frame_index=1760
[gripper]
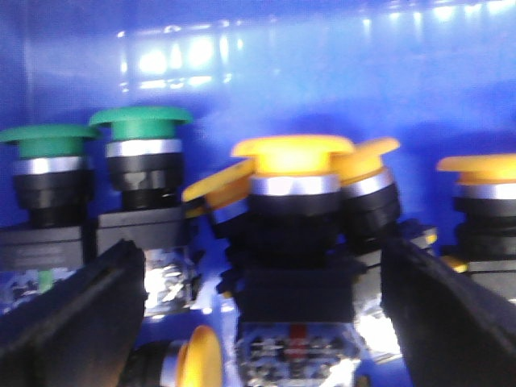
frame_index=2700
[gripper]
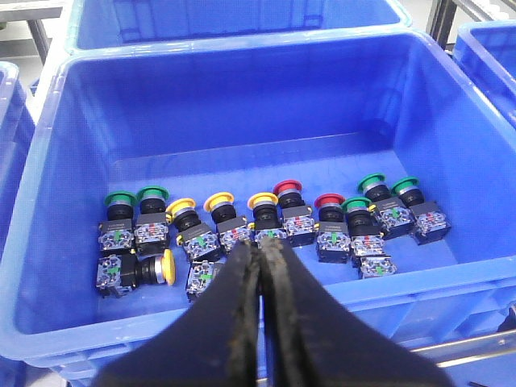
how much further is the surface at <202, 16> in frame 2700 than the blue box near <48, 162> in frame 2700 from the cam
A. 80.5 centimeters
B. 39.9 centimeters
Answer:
B
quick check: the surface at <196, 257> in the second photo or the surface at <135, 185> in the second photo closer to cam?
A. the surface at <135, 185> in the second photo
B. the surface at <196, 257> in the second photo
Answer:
B
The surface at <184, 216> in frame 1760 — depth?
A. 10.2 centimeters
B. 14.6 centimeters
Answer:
B
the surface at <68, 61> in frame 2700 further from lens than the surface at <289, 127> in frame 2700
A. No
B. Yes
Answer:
A
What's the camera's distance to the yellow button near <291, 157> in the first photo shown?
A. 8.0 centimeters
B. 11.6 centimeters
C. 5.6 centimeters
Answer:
B
